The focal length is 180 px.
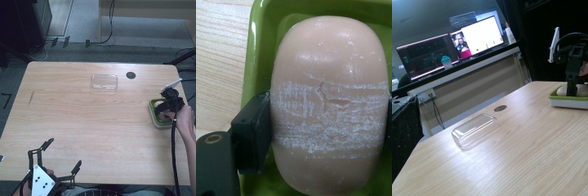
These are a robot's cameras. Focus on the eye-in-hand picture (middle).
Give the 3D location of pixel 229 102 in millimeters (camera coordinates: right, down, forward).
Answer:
(-44, 3, 129)

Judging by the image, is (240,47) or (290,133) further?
(240,47)

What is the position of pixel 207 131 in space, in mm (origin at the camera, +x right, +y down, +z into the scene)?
(-61, 23, 134)

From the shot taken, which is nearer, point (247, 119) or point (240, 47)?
point (247, 119)

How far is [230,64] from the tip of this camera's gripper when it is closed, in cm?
7.3

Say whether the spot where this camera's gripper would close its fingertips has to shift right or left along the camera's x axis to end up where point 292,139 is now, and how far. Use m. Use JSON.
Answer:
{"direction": "left", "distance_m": 0.023}

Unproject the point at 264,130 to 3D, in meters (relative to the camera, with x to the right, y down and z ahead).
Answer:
(-0.012, 0.014, 0.078)

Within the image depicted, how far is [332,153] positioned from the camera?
0.074 meters

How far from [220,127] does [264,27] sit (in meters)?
0.078

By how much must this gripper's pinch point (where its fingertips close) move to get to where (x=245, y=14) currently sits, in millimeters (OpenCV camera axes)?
(-55, -63, 13)

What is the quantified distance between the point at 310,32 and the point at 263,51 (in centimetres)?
2.9

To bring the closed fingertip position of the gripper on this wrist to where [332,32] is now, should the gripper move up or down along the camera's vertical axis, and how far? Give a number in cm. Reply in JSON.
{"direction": "up", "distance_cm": 3.2}

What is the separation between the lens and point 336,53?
0.067 meters

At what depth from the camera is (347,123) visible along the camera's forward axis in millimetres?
72

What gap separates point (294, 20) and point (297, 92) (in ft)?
0.176

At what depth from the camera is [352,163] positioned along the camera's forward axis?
0.247 ft

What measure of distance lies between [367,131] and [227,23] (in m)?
0.113

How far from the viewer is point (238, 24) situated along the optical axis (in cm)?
12.4

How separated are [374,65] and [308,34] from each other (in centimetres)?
3.0

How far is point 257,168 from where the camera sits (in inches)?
2.83

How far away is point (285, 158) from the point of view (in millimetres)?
82

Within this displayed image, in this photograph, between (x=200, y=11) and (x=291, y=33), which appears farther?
(x=200, y=11)

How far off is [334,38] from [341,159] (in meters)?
0.050

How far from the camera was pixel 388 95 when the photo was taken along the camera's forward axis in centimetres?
7.6

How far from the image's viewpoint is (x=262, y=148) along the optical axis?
7.5cm
